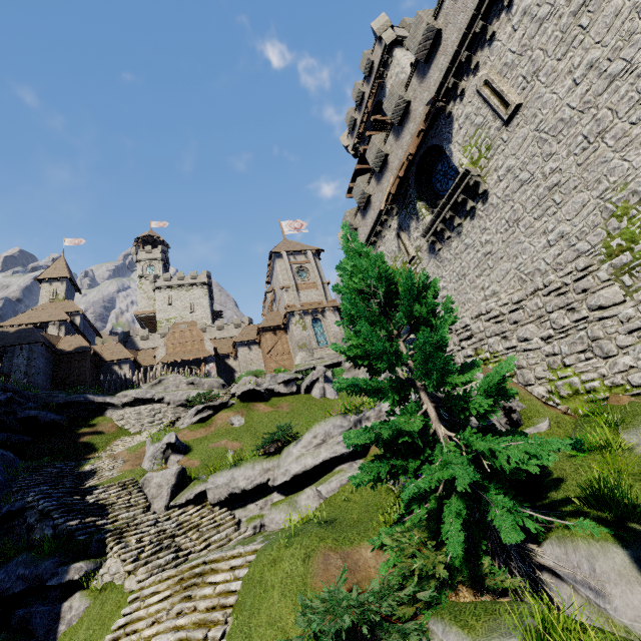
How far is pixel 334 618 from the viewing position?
481 cm

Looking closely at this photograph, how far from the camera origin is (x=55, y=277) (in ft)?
150

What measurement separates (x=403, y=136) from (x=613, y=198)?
1149 centimetres

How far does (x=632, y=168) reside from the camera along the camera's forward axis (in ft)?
29.9

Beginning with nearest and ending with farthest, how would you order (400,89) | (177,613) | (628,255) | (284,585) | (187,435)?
(284,585) < (177,613) < (628,255) < (400,89) < (187,435)

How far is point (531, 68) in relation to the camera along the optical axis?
37.3 feet

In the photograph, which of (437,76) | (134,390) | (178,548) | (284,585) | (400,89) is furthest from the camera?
(134,390)

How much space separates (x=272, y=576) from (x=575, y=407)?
10.3m

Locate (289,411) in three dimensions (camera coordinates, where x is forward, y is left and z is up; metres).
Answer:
(22.31, 2.13, -6.31)

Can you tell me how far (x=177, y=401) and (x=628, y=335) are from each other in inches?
1131

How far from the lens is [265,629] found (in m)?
5.89

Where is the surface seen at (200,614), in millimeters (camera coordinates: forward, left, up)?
(7117, 2658, -6528)

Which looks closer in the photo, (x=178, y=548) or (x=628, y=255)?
(x=628, y=255)

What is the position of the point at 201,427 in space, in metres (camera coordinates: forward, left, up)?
(21.00, 7.78, -6.99)

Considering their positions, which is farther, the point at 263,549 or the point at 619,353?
the point at 619,353

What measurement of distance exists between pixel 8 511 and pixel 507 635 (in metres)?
17.5

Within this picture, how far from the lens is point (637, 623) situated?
4.30 m

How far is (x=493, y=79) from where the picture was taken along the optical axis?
41.5ft

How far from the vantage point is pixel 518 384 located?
38.2 feet

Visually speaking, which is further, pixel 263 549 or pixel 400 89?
pixel 400 89

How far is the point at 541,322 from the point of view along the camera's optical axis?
38.6ft

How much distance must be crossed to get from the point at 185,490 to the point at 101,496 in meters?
3.80

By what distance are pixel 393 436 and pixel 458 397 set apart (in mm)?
1534
